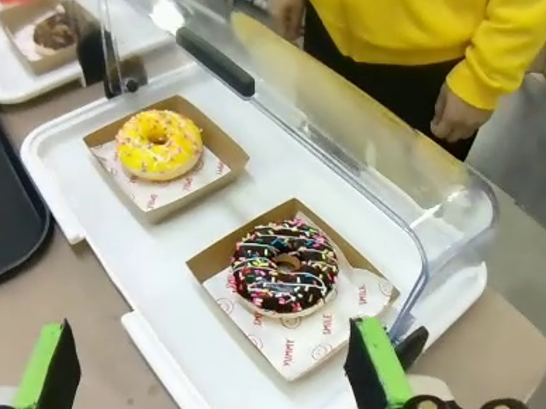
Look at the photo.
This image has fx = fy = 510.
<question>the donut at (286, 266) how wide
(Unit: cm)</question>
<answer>It measures about 9.3 centimeters.</answer>
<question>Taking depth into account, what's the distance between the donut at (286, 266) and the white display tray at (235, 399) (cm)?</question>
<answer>Around 13.2 centimeters.</answer>
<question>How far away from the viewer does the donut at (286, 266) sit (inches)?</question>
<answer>I'd estimate 18.2 inches.</answer>
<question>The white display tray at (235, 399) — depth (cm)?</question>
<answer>It's roughly 38.6 centimeters from the lens.</answer>
